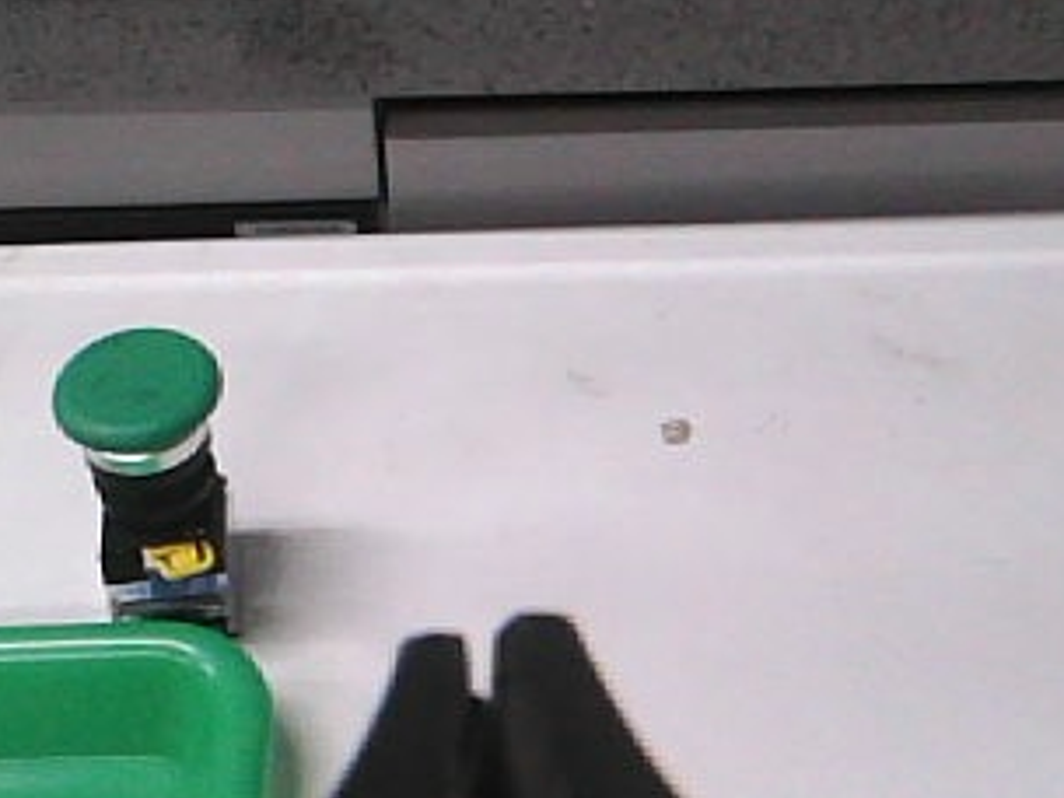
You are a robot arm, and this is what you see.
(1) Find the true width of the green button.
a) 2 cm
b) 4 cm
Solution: b) 4 cm
